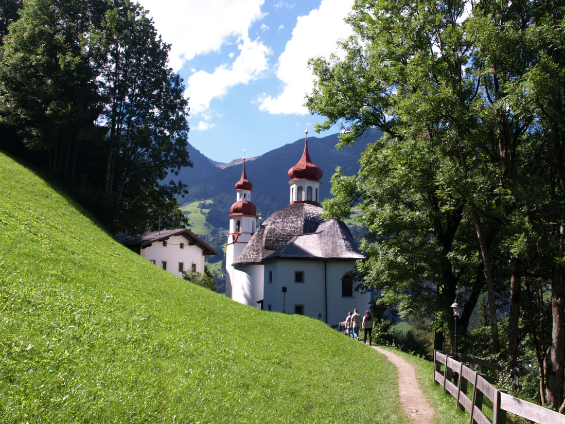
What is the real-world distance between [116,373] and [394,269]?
1297 centimetres

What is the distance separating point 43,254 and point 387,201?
11903 millimetres

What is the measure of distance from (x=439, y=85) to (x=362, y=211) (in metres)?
6.78

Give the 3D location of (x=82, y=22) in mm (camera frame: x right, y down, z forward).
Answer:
(-14574, -13837, 33978)

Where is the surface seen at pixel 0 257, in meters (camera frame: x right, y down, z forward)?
(-6.34, 1.01, 10.79)

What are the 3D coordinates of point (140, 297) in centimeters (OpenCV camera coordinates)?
(-384, 232, 1275)

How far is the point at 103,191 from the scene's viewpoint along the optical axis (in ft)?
109

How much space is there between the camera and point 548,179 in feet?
49.5

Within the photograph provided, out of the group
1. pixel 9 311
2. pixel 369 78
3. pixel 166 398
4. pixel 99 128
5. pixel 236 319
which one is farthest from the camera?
pixel 99 128

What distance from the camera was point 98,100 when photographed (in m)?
32.5

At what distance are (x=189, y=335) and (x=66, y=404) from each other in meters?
5.23

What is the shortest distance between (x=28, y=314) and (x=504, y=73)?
552 inches

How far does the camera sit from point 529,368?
81.4ft

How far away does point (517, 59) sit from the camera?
43.2ft

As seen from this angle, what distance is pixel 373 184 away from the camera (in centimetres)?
1806

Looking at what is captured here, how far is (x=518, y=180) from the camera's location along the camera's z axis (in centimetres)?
1297

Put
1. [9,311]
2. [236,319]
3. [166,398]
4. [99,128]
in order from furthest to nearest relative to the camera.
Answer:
[99,128], [236,319], [9,311], [166,398]

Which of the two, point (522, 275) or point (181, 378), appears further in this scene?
point (522, 275)

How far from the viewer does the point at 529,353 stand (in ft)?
81.2

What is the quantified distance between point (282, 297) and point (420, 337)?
1971 centimetres

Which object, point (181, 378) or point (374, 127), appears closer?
point (181, 378)

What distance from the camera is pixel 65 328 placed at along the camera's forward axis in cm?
800

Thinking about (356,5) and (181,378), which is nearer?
(181,378)
